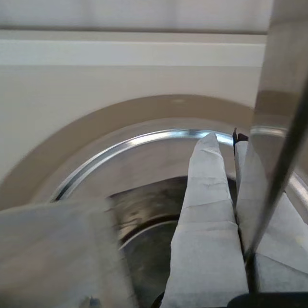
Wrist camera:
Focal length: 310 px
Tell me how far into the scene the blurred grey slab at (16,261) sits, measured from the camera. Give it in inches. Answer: 7.6
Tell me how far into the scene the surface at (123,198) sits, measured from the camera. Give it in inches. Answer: 9.8
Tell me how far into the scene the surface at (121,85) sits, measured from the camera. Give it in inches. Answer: 12.1
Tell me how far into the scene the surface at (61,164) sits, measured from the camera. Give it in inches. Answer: 10.5
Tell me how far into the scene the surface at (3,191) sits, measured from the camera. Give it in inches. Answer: 10.2
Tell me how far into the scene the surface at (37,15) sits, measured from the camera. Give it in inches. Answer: 11.9
